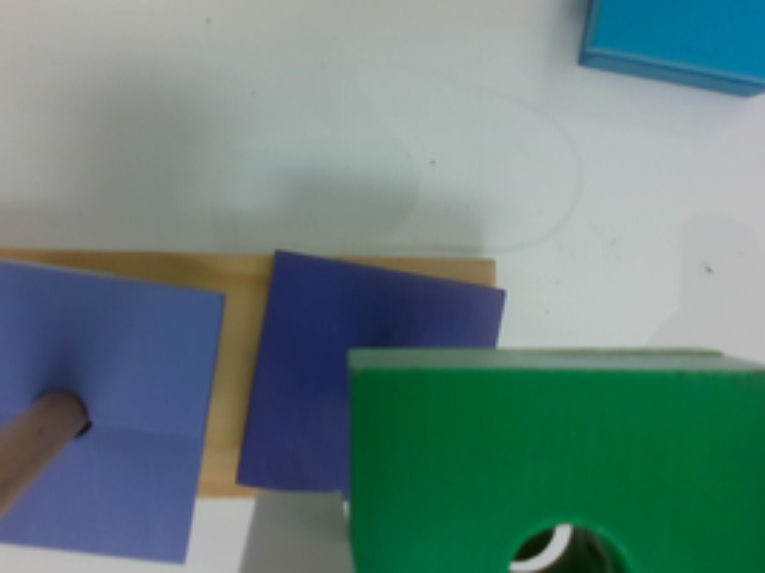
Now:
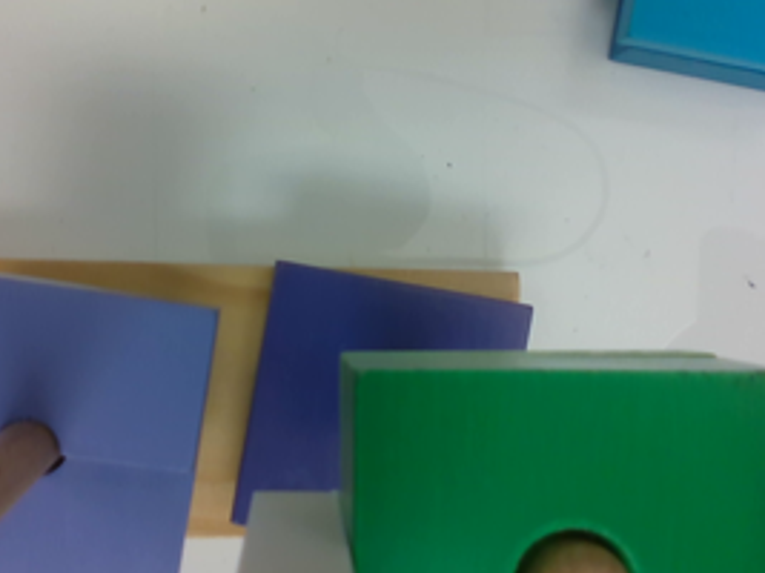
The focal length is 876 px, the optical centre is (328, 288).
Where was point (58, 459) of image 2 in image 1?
[86, 425]
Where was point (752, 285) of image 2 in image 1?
[714, 273]
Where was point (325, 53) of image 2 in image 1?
[319, 59]
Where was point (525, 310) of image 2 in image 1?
[499, 294]
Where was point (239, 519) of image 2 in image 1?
[243, 481]
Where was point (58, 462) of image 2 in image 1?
[86, 427]
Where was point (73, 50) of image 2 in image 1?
[88, 57]
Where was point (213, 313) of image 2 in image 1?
[219, 298]
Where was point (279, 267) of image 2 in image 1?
[278, 256]
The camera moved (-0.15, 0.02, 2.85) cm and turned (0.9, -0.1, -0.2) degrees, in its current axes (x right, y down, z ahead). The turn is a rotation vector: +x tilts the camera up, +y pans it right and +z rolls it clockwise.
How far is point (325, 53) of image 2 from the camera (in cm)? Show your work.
Same point in image 1: (319, 59)
Lens distortion: small
Corrected for the turn = (319, 59) rotated by (-0.9, 0.1, 0.2) degrees = (321, 74)
Shift in y = 74 - 53 = 21 px
Pixels from centre = 74 - 288 = -214 px
Depth = (focal length * move down - pixels from centre * move ahead) / shift = (876 * 0.02 - (-214) * 2.85) / 21 = (17.52 - (-609.9)) / 21 = 627.42 / 21 = 29.9 cm
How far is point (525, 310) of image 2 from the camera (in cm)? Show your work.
Same point in image 1: (499, 294)
Lens distortion: small
Corrected for the turn = (499, 294) rotated by (-0.9, 0.1, 0.2) degrees = (501, 308)
Shift in x = 501 - 525 = -24 px
Pixels from centre = 501 - 328 = 173 px
Depth = (focal length * move right - pixels from centre * move ahead) / shift = (876 * (-0.15) - 173 * 2.85) / (-24) = (-131.4 - 493.05) / (-24) = -624.45 / (-24) = 26.0 cm
